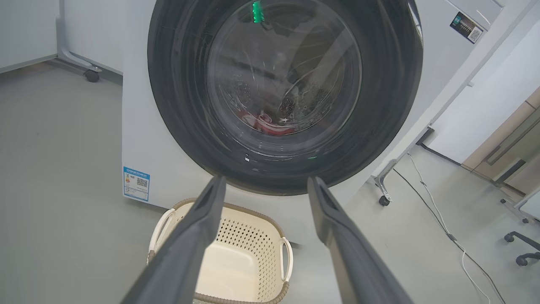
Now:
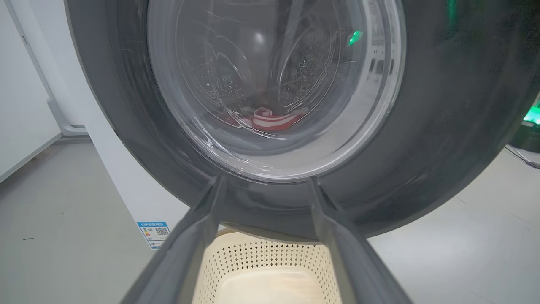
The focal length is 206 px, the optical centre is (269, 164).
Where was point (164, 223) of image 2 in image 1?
[148, 176]
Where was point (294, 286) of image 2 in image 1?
[237, 264]
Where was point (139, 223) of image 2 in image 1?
[125, 168]
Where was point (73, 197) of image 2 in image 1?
[52, 121]
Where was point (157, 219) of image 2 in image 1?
[144, 170]
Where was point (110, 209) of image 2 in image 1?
[88, 146]
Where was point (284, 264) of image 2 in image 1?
[235, 244]
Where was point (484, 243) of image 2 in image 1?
hidden
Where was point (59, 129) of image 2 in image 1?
[56, 50]
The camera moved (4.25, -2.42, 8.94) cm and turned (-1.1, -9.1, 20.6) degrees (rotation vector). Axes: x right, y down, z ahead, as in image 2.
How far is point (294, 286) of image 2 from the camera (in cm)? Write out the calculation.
Match in image 1: (237, 264)
Lens distortion: small
Corrected for the turn = (237, 264) rotated by (1.1, 9.1, -20.6) degrees = (306, 258)
Parallax in y = 258 - 286 = -28 px
Pixels from centre = 258 - 164 = 94 px
Depth = (focal length * move down - pixels from centre * move ahead) / parallax = (206 * (-2.42) - 94 * 8.94) / (-28) = (-498.52 - 840.36) / (-28) = -1338.88 / (-28) = 47.8 cm
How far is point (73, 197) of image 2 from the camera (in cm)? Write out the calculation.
Match in image 1: (52, 121)
Lens distortion: too large to triangulate
Depth by eye ≈ 70.3 cm
